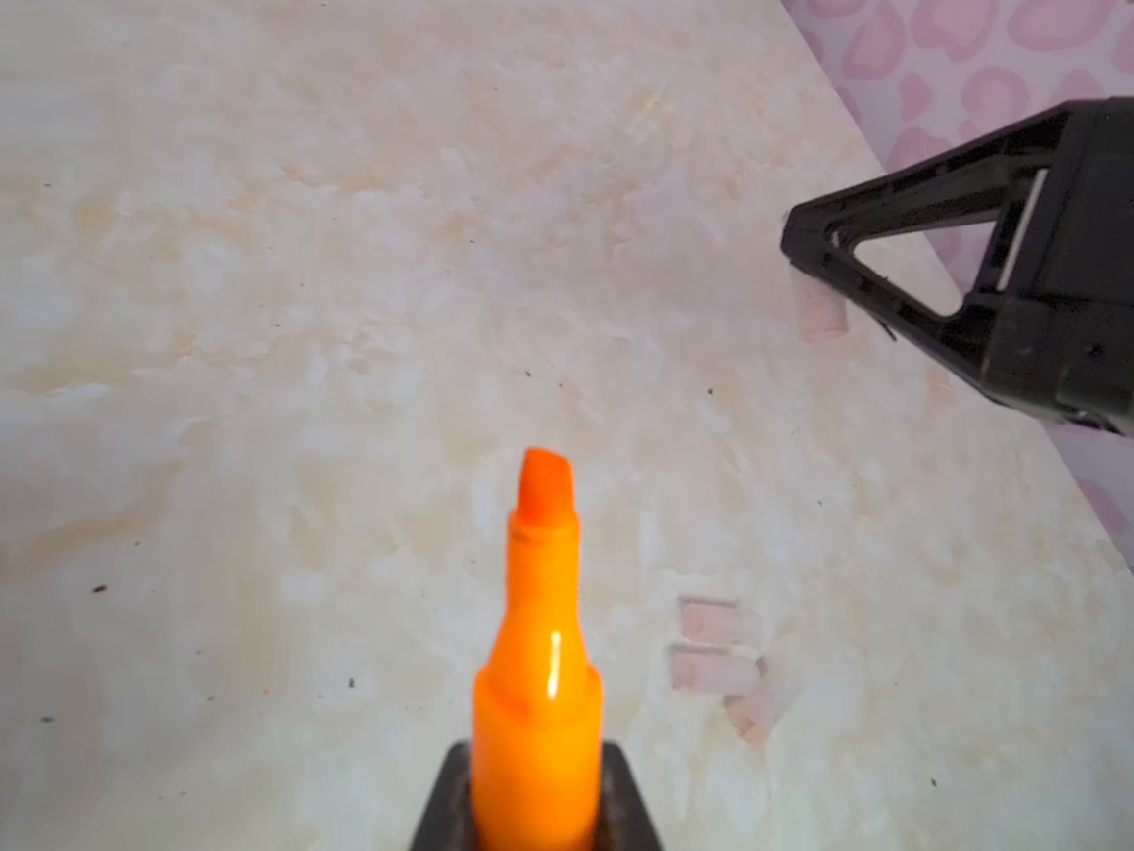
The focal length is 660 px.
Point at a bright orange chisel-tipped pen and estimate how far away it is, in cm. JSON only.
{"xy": [538, 685], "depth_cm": 6.9}
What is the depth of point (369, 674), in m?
0.225
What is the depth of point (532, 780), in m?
0.068
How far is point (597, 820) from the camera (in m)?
0.071
